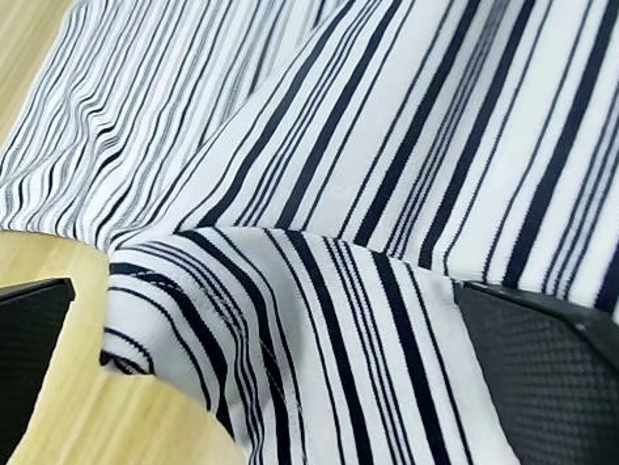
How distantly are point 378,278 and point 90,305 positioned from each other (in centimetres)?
12.3

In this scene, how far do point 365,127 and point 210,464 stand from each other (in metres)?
0.111

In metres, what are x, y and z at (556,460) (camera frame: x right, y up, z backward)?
(0.040, -0.037, -0.065)

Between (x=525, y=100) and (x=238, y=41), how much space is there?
0.129 m

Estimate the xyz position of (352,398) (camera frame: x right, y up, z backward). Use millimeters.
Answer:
(11, -43, -100)

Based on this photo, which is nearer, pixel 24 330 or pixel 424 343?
pixel 24 330

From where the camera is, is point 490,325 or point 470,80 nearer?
point 490,325

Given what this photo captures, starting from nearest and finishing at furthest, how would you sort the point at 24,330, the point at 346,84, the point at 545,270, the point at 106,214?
the point at 24,330, the point at 545,270, the point at 346,84, the point at 106,214

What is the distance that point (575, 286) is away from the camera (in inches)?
3.58

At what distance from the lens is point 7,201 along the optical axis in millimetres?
230

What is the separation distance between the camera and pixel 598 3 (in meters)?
0.118

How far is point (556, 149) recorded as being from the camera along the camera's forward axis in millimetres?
106

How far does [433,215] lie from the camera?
11.5 centimetres

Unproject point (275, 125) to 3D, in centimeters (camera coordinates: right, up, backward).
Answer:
(-1.2, 3.7, -14.1)

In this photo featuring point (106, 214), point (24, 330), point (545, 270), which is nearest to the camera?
point (24, 330)

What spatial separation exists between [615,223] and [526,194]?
0.019 m

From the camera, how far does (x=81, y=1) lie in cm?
31.9

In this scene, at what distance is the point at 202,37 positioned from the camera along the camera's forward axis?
20.7 centimetres

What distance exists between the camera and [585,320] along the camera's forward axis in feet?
0.212

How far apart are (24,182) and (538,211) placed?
0.263 metres

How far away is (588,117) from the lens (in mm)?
106

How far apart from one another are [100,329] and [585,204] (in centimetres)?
16.2

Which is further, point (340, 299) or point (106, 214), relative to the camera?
point (106, 214)
